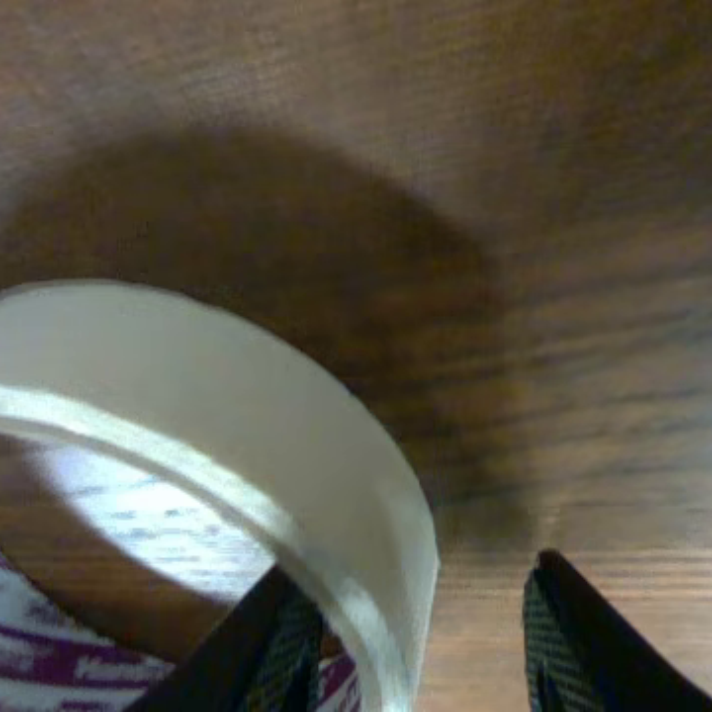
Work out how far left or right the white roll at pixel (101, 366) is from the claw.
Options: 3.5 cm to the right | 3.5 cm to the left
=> 3.5 cm to the left
